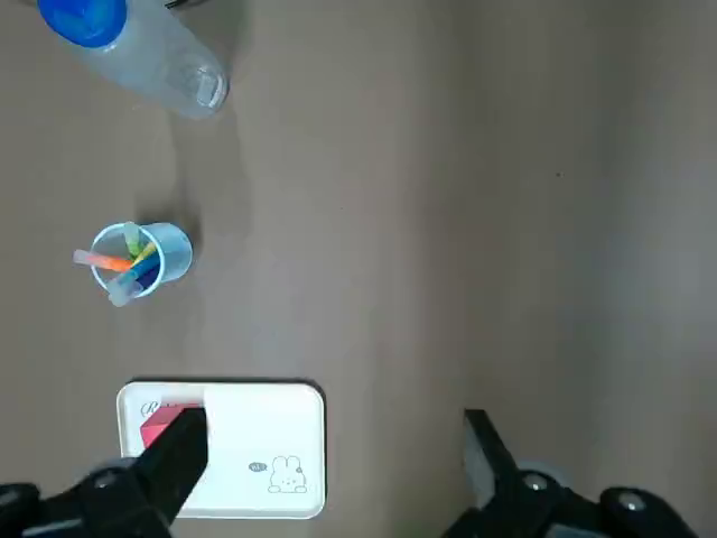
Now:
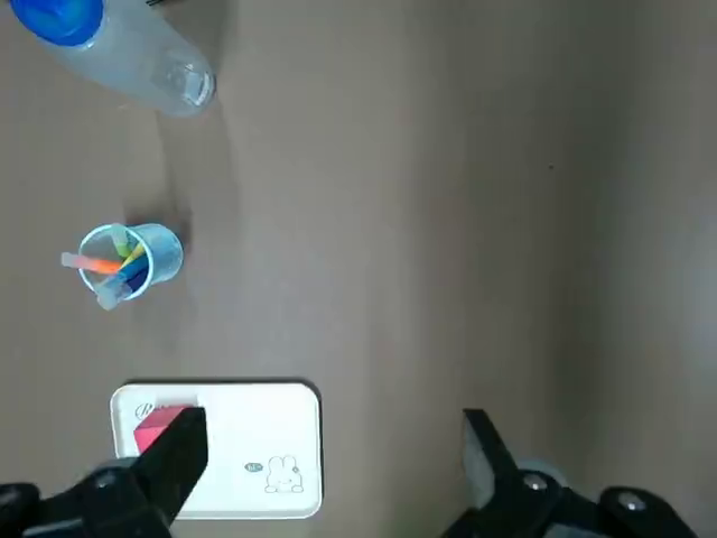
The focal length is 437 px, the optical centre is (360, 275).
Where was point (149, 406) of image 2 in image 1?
[155, 404]
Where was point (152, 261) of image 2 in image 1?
[164, 260]
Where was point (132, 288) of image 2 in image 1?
[143, 286]
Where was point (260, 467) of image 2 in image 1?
[264, 467]
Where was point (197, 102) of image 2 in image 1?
[210, 104]
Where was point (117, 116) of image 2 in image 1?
[130, 116]
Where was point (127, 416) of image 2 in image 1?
[132, 413]
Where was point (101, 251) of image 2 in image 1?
[113, 249]
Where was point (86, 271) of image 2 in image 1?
[98, 269]
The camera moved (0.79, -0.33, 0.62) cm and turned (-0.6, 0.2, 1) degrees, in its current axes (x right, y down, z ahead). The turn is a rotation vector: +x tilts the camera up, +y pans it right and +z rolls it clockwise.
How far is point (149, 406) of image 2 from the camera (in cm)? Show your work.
In image 1: (155, 404)
Lens distortion: small
With the camera's turn undone = (155, 404) rotated by (0.6, -0.2, -1) degrees = (156, 403)
Disparity in x = 156 - 149 = 7 px, too small to triangulate
Depth ≈ 63.9 cm
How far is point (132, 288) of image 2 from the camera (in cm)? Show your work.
In image 1: (143, 286)
Lens distortion: small
With the camera's turn undone = (143, 286) rotated by (0.6, -0.2, -1) degrees = (141, 285)
Disparity in x = 141 - 132 = 9 px, too small to triangulate
Depth ≈ 52.5 cm
